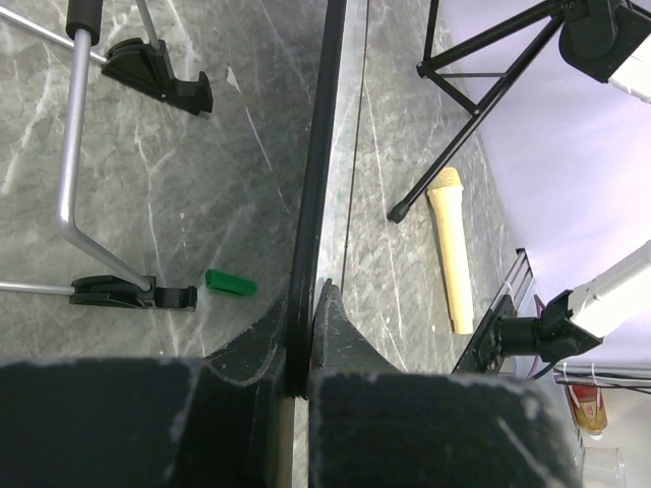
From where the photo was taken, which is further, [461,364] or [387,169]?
[461,364]

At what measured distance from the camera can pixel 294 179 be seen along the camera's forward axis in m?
0.378

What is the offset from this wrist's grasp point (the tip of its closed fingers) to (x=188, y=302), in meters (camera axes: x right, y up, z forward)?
(-0.080, -0.018, 0.103)

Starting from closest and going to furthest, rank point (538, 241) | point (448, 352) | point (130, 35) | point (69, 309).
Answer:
point (69, 309) → point (130, 35) → point (448, 352) → point (538, 241)

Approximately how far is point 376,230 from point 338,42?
0.345 m

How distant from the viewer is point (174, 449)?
3.1 centimetres

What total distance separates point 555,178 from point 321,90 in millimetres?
823

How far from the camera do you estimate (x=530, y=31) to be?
73.1cm

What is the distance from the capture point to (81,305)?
0.228 meters

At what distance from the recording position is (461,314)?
0.552 meters

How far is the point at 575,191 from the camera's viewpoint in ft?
2.585

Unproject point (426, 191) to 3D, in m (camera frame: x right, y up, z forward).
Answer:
(0.149, 0.080, 0.578)

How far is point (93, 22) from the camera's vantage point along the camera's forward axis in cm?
13.7

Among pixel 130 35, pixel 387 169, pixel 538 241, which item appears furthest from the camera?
pixel 538 241

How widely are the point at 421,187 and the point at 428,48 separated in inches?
9.23

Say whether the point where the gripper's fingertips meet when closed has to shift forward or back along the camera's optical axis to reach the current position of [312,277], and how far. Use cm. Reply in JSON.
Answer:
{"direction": "back", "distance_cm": 3.7}

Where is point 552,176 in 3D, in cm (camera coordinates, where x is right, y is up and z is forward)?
(46.3, 14.2, 79.8)

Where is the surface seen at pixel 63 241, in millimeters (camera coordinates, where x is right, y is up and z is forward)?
(-150, 3, 227)

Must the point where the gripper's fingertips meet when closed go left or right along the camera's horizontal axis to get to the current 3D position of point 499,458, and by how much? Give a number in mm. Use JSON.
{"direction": "right", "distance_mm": 19}

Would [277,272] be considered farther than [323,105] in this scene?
Yes

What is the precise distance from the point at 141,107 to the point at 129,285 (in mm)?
136

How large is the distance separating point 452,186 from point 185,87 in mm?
383

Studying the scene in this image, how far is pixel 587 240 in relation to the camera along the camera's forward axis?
0.810m

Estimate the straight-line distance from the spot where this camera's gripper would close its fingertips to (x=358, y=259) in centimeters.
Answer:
28.6

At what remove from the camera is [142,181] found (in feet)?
0.879

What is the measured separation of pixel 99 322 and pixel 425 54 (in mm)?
548

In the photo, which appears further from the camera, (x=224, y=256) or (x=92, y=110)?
(x=224, y=256)
